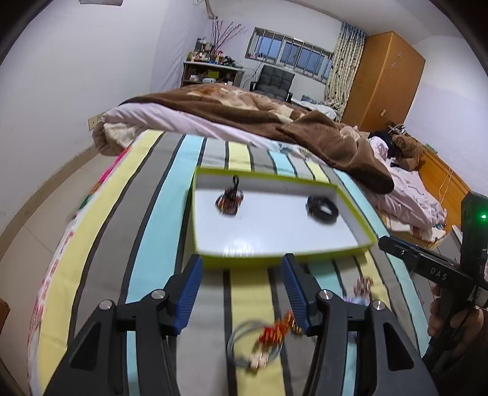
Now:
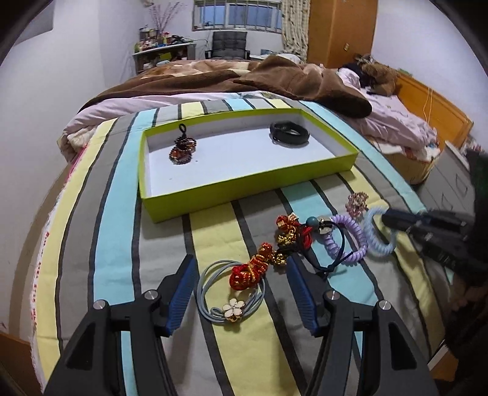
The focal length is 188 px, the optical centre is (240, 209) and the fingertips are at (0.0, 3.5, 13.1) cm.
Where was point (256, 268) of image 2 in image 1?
[278, 329]
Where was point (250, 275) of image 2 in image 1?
[273, 335]
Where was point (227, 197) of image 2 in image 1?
[264, 264]
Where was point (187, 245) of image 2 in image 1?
[226, 299]
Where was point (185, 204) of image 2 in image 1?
[229, 263]
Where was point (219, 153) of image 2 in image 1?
[261, 216]
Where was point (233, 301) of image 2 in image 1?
[256, 355]
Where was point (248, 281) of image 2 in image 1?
[270, 339]
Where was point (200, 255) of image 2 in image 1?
[236, 311]
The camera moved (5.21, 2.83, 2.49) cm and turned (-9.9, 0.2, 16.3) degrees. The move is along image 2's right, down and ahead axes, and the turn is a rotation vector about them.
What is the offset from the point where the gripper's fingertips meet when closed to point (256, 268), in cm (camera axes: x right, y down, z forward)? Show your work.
Match in image 1: (278, 329)
Lens distortion: too large to triangulate
Depth ≈ 13.8 cm
Right of the camera ≈ 1.2 cm
Down from the camera ≈ 4.5 cm
Offset = (right, down, depth) - fingertips = (1.2, 4.5, 13.8) - (0.0, 3.5, 13.1) = (1.2, 1.0, 0.7) cm
Between the fingers? maybe
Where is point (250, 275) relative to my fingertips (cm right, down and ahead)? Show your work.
Match in image 1: (273, 335)
Lens distortion: too large to triangulate
Depth ≈ 13.0 cm
Right of the camera ≈ 0.7 cm
Down from the camera ≈ 4.8 cm
Offset = (right, down, depth) - fingertips = (0.7, 4.8, 13.0) - (0.0, 3.5, 13.1) = (0.7, 1.3, -0.1) cm
Between the fingers? maybe
